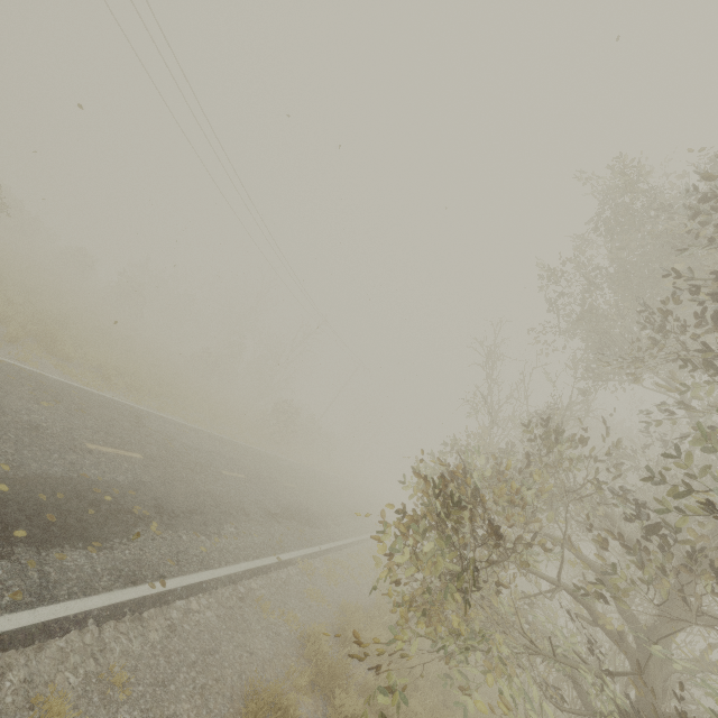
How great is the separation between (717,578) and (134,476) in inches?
389

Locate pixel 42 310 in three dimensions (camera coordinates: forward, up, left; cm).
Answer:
(1508, 205, 1331)

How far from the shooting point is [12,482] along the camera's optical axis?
17.1 feet

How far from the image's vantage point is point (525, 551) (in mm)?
6289

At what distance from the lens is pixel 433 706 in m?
7.54

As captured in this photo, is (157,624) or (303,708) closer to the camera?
(157,624)

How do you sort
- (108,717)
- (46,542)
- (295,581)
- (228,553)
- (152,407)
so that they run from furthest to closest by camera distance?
(152,407) > (295,581) > (228,553) > (46,542) > (108,717)

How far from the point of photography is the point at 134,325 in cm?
2767

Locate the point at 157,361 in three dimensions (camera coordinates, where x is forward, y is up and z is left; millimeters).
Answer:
(21031, -164, 11797)

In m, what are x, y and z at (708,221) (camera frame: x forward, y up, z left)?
(5.17, 1.98, -5.03)

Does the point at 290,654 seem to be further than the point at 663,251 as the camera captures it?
No

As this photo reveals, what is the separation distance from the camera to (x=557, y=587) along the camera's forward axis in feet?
22.5

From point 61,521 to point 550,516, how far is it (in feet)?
23.2

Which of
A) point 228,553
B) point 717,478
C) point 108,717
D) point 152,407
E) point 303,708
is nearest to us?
point 717,478

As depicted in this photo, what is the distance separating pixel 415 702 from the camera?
23.9 ft

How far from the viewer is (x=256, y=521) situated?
1037cm

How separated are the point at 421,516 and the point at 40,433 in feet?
23.3

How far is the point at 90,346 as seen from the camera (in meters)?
15.5

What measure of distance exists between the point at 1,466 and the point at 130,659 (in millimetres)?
3374

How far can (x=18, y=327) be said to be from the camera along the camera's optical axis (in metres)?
11.4

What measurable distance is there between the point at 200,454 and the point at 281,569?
4.84 metres

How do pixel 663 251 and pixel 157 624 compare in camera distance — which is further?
pixel 663 251
